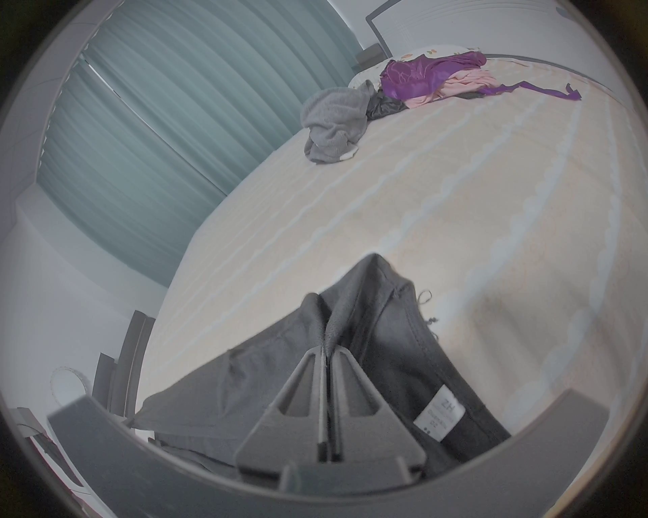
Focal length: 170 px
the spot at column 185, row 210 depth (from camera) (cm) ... 136.5
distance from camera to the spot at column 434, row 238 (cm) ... 12.7
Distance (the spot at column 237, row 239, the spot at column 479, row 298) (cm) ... 44.0
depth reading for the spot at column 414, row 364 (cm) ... 8.6
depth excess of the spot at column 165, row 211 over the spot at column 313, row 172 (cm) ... 95.5
